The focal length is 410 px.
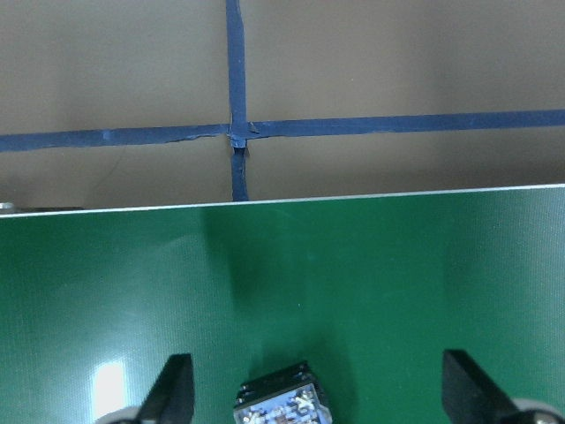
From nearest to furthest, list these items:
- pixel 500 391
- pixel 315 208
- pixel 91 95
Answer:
pixel 500 391 → pixel 315 208 → pixel 91 95

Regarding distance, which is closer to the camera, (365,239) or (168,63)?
(365,239)

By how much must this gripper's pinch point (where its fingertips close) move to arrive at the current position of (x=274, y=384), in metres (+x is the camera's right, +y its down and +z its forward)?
(-0.016, 0.018, 0.020)

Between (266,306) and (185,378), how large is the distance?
0.187ft

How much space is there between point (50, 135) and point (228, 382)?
178 mm

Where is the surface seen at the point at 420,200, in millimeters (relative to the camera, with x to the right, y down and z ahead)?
(61, -5, 185)

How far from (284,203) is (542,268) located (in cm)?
12.3

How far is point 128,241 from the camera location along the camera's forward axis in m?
0.182

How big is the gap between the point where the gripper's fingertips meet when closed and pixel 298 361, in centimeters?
2.9

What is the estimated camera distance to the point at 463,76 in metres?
0.252

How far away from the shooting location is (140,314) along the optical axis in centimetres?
18.4

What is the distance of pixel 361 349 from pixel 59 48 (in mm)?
240

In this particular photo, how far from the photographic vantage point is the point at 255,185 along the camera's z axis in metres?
0.250

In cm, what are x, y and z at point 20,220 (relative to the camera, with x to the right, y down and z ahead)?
(-11.5, 0.4, 17.9)

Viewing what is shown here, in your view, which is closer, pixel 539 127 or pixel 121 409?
pixel 121 409

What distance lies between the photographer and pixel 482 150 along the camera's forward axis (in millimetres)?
253

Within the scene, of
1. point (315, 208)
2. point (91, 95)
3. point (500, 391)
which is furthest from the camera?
point (91, 95)

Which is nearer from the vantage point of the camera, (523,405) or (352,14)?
(523,405)

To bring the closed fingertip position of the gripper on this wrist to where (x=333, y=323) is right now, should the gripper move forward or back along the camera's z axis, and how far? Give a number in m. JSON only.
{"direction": "forward", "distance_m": 0.027}

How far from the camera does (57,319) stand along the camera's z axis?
0.182m

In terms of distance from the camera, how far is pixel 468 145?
0.830 feet

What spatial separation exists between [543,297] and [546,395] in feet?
0.148

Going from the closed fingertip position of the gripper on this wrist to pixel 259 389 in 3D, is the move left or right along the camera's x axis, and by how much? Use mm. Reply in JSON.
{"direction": "left", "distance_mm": 23}

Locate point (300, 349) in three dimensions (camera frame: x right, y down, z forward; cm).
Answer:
(0.7, 6.2, 18.6)

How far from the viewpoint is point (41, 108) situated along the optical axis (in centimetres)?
24.4

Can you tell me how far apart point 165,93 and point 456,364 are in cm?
20.9

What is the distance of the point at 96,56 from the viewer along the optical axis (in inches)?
9.62
